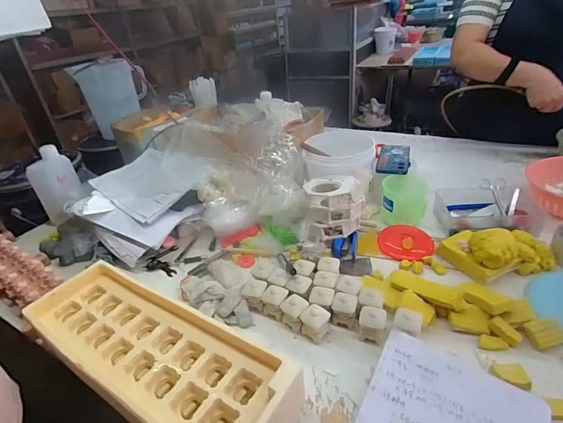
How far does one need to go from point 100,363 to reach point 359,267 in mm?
492

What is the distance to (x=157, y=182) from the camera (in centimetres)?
85.9

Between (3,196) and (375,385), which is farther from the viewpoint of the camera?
(3,196)

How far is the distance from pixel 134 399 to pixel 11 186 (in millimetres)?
933

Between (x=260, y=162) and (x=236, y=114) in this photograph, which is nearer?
(x=260, y=162)

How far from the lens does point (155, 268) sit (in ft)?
2.531

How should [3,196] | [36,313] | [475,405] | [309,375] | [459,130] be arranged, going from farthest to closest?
[459,130]
[3,196]
[36,313]
[309,375]
[475,405]

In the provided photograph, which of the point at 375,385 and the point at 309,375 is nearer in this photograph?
the point at 375,385

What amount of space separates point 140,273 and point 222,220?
0.218 meters

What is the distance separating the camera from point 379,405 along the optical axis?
1.489ft

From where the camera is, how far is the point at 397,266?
697 millimetres

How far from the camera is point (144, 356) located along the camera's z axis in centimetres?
52.9

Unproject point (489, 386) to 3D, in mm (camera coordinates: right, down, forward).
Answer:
(283, 238, 463)

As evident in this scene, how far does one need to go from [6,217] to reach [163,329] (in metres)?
0.858

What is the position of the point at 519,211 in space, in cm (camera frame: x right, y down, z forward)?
(55.3, -0.1, 79.2)

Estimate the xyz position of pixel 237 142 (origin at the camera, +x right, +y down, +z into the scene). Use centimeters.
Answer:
(-12.2, -19.0, 93.3)

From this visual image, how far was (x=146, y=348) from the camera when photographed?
1.719 feet

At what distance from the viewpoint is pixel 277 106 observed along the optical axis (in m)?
1.004

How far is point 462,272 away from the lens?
65.4 cm

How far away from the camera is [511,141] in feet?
3.675

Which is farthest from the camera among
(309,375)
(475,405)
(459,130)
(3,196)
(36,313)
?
(459,130)

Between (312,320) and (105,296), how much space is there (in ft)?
1.268

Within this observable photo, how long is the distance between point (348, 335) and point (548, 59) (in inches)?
40.30
